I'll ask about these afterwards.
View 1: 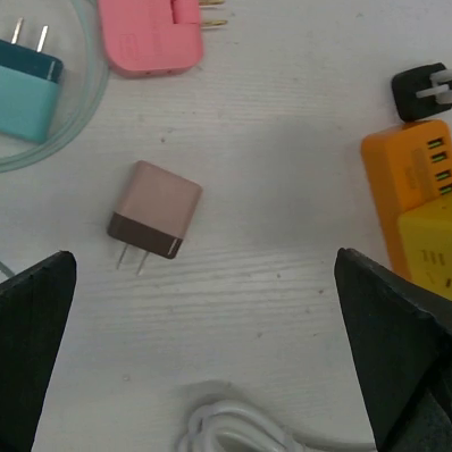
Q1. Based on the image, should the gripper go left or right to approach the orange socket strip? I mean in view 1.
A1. Right

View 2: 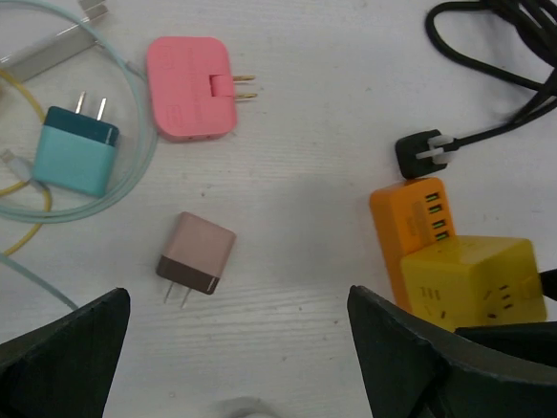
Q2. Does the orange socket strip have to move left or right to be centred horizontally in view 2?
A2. Left

